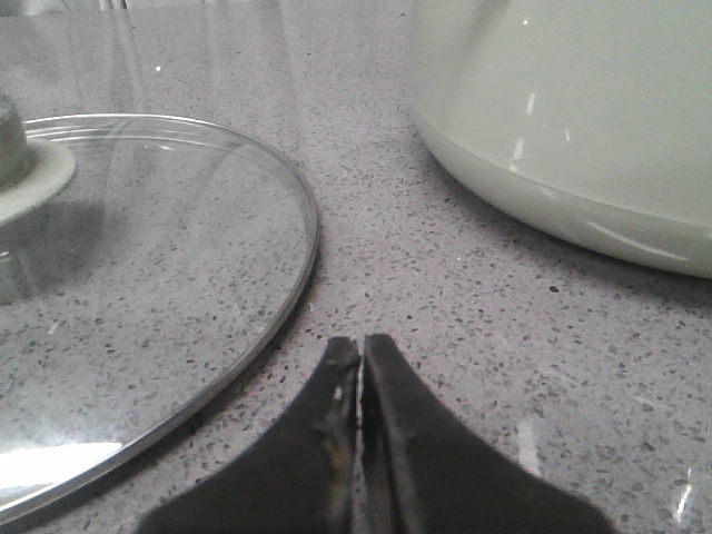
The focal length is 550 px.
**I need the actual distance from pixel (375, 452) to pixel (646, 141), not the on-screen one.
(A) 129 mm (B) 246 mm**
A

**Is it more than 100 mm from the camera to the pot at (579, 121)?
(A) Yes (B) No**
A

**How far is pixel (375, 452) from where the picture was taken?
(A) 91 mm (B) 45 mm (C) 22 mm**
A

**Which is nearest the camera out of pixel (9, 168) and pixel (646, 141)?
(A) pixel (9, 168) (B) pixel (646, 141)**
B

